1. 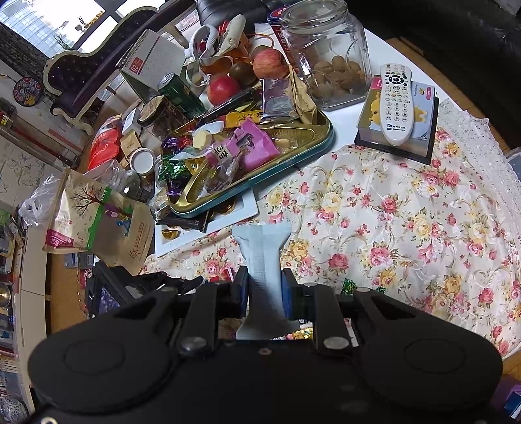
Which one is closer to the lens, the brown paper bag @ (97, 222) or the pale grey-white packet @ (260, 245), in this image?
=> Between the brown paper bag @ (97, 222) and the pale grey-white packet @ (260, 245), the one closer to the camera is the pale grey-white packet.
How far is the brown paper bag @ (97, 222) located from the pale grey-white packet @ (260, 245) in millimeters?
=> distance from the brown paper bag @ (97, 222) to the pale grey-white packet @ (260, 245) is roughly 417 mm
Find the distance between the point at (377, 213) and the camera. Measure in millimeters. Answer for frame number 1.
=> In camera coordinates, the point at (377, 213) has a depth of 309 mm.
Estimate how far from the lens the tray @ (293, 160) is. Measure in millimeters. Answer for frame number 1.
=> The tray @ (293, 160) sits 365 mm from the camera.
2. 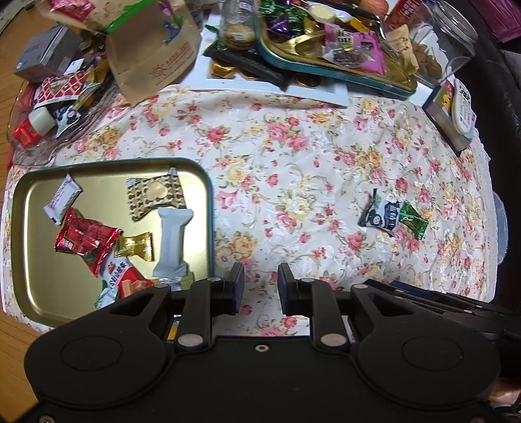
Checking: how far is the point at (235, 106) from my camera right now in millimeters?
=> Measured from the camera, the point at (235, 106) is 301 mm away.
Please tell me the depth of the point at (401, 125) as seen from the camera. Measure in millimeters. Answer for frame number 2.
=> The z-distance from the camera to the point at (401, 125) is 339 mm.
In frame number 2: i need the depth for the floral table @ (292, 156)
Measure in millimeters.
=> The camera's distance to the floral table @ (292, 156) comes out to 309 mm.
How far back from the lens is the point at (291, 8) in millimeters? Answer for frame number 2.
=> From where the picture was taken, the point at (291, 8) is about 270 mm away.
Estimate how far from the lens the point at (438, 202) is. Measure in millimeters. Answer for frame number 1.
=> The depth of the point at (438, 202) is 276 mm.
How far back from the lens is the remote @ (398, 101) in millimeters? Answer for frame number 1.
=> The depth of the remote @ (398, 101) is 286 mm.
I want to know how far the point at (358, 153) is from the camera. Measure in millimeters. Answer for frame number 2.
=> In camera coordinates, the point at (358, 153) has a depth of 324 mm.
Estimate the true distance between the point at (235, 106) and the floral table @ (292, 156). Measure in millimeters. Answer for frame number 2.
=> The 3D distance between the point at (235, 106) and the floral table @ (292, 156) comes to 103 mm.
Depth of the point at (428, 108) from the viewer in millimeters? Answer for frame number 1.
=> From the lens, the point at (428, 108) is about 288 mm away.
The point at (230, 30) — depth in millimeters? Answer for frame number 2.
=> Along the camera's viewing axis, the point at (230, 30) is 275 mm out.
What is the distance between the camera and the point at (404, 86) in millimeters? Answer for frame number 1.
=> Measured from the camera, the point at (404, 86) is 293 mm away.
